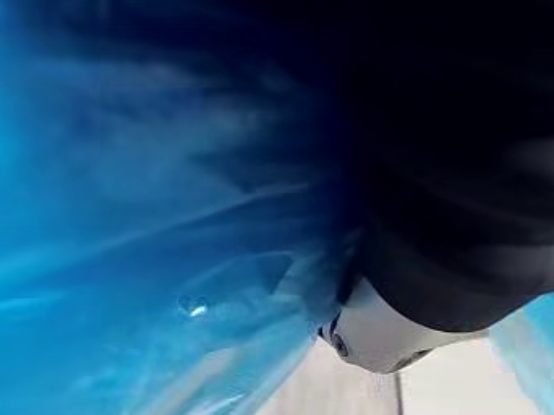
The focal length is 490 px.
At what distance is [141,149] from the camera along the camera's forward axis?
0.094 metres

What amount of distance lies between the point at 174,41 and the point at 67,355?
64mm

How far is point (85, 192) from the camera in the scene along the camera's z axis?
9.4cm

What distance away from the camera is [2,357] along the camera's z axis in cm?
9.5

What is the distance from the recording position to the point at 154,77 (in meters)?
0.090

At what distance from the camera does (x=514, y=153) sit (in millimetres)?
69

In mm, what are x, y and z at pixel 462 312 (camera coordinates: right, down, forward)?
(36, 20, 92)

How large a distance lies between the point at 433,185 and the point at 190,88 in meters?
0.045

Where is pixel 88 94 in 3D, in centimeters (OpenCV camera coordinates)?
(-3.1, -1.8, 8.9)

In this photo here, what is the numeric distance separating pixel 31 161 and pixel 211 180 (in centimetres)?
3.0

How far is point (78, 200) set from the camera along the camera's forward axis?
0.094m

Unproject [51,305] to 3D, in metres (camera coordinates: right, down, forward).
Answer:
(-0.043, 0.019, 0.097)

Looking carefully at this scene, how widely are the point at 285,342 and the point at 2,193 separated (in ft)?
0.195

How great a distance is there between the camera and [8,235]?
0.300 ft

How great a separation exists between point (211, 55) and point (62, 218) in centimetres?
3.9

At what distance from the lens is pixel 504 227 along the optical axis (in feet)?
0.254

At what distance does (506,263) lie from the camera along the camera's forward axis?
0.271 feet

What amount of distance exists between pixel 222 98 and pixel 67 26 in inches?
1.00
